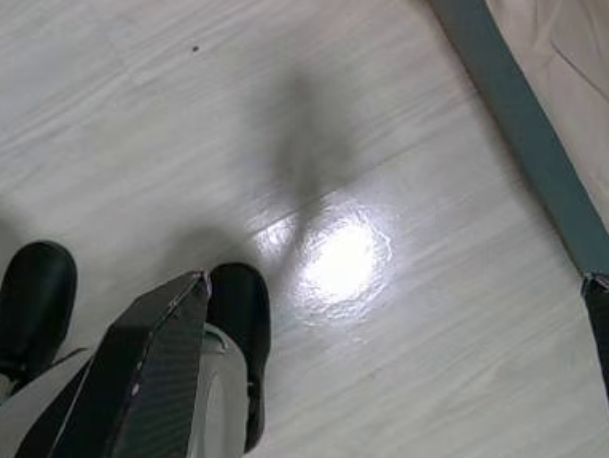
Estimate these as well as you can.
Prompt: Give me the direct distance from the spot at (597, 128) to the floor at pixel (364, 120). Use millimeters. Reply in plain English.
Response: Around 312mm.

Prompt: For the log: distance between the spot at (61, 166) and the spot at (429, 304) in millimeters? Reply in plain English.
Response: It's about 390mm.

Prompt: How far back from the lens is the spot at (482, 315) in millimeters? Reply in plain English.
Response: Close to 651mm.

